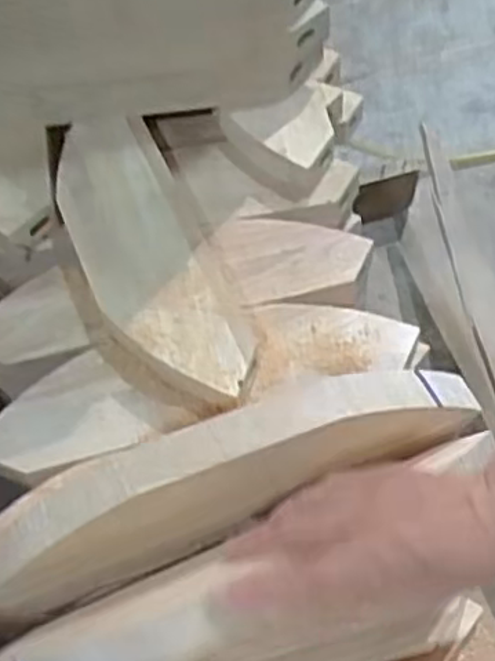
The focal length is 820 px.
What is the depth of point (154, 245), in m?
0.618
